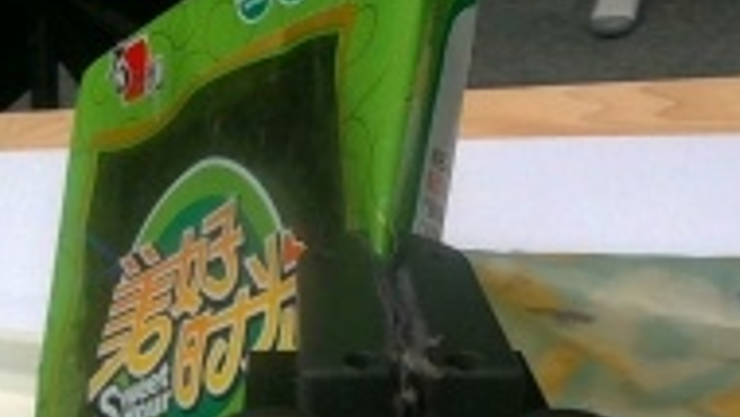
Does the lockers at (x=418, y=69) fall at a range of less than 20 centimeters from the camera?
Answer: This photo doesn't show any lockers.
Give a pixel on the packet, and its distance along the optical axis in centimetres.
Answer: (x=247, y=251), 14.3 centimeters
